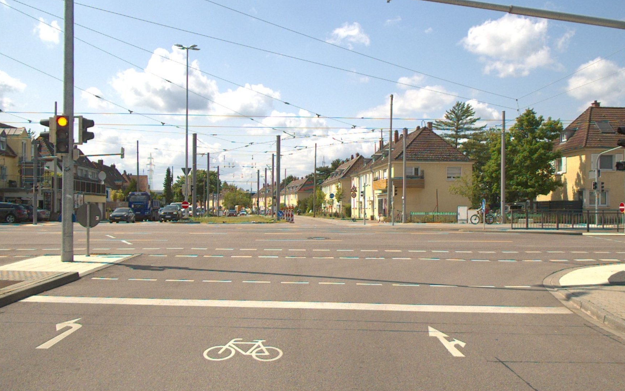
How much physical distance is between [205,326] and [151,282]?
3.76 m

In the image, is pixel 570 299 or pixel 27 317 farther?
pixel 570 299

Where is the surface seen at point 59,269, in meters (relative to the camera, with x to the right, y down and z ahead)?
(-5.12, 1.43, 11.92)

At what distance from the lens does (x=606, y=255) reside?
16039 millimetres

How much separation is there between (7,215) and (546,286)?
49.0 metres

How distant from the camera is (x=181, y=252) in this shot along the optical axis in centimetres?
1584

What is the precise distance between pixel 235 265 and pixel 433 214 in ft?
134

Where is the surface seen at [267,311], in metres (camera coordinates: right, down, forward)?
(-0.64, 1.55, 8.22)

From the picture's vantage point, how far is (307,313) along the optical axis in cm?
806

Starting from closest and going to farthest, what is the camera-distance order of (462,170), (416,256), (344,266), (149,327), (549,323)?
(149,327), (549,323), (344,266), (416,256), (462,170)

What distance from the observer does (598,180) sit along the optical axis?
158ft

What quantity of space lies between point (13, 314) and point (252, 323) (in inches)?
123

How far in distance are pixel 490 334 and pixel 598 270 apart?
7245mm

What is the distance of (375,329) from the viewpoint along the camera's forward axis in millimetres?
7061

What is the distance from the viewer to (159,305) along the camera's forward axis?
8.42 m

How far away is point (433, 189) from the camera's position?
208 ft

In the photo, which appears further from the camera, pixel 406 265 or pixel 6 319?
pixel 406 265

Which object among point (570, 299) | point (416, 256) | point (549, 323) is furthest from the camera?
point (416, 256)

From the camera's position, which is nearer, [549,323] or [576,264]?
[549,323]

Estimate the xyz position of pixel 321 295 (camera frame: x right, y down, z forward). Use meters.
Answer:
(0.15, 1.55, 9.48)

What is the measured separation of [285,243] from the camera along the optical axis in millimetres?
18812

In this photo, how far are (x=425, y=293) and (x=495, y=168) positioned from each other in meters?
42.2

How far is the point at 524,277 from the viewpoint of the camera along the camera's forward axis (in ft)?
39.4
